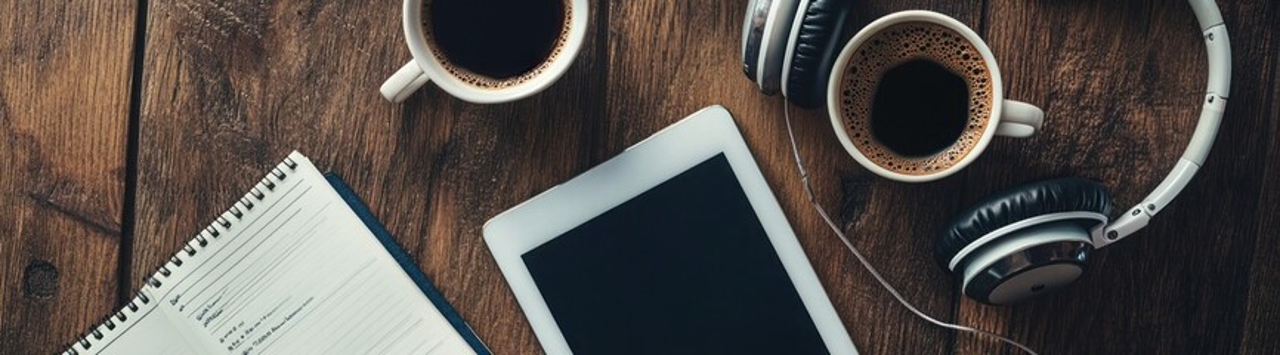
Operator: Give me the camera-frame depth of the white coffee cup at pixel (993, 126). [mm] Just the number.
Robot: 942
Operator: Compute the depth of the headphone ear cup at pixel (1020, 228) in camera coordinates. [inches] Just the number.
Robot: 37.6
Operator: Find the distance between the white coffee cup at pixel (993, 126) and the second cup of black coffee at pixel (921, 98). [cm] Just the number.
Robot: 5.6
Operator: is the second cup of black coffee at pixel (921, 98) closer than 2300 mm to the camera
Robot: yes
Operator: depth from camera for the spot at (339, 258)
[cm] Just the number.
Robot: 102.8
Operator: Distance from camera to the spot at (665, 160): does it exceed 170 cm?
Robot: no
